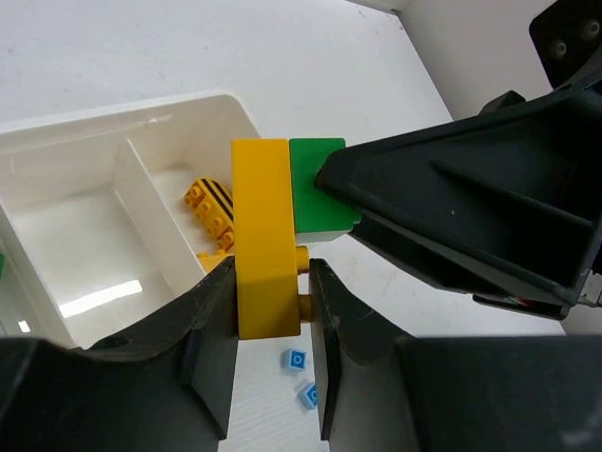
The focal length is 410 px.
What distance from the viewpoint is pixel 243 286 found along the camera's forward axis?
0.410 feet

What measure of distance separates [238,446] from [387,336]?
0.27 m

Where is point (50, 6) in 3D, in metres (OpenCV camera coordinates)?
(-0.234, -0.204, 0.377)

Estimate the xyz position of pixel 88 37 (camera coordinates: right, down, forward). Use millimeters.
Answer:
(-202, -179, 384)

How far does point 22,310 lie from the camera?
26.4 centimetres

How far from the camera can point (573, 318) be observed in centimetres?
63.2

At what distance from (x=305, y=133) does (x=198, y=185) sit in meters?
0.19

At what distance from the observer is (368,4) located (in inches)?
28.95

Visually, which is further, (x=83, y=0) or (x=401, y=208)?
(x=83, y=0)

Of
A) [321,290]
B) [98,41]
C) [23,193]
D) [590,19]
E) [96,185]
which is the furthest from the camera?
[98,41]

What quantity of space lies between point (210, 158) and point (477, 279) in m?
0.26

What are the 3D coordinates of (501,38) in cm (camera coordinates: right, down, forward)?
(32.6, -30.6, 66.5)

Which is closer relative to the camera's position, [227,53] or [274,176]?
[274,176]

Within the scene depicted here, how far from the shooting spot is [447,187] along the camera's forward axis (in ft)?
0.43

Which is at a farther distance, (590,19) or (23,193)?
(23,193)

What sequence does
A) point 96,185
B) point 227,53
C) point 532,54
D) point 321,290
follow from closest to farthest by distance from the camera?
point 321,290, point 96,185, point 227,53, point 532,54

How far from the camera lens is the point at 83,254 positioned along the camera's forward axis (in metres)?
0.30

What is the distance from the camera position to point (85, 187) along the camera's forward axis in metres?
0.31

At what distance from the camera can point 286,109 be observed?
1.597 feet

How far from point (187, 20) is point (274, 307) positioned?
1.452 ft

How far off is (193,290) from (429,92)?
2.251ft

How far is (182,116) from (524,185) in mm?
246

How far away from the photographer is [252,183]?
13.1 centimetres
